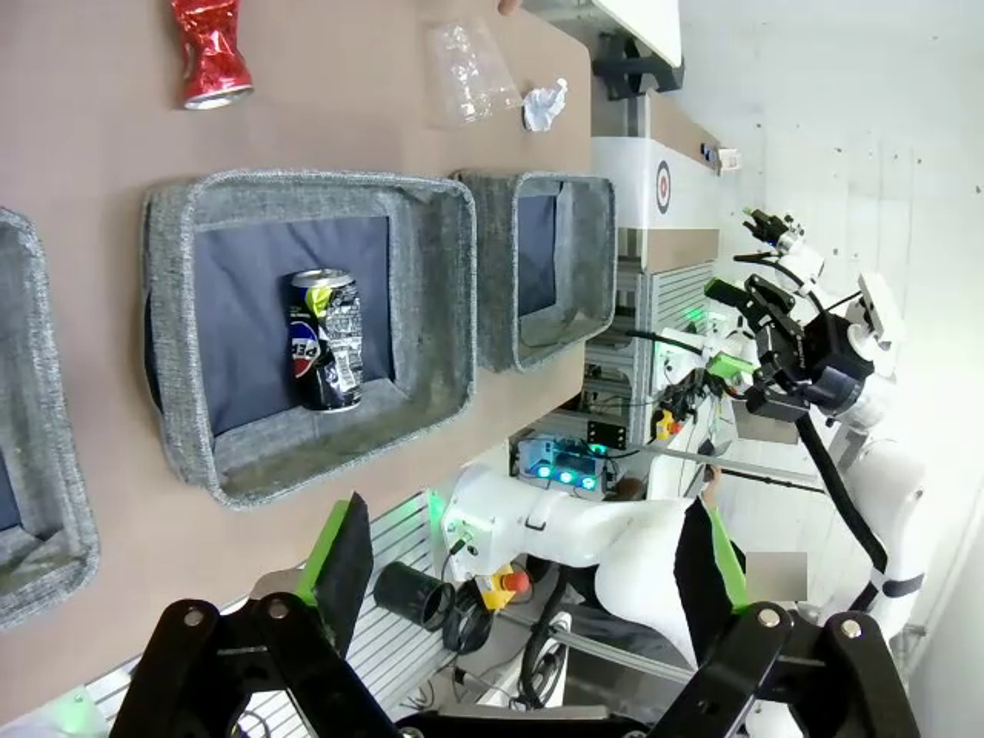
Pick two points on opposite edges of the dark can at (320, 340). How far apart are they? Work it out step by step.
Physical span: about 5.8 cm
Edge pixels: (291, 341), (360, 339)
Span in pixels = sqrt((360 - 291)^2 + (341 - 339)^2) = 69 px
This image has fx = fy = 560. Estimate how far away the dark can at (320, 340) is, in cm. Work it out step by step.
Distance from the camera = focal length * physical span / span in pixels = 560 * 5.8 / 69 = 47.1 cm
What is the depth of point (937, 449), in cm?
248.5
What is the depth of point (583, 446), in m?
2.088
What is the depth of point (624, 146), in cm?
163.7
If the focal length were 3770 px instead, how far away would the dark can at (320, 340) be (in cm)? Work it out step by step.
Distance from the camera = focal length * physical span / span in pixels = 3770 * 5.8 / 69 = 316.9 cm
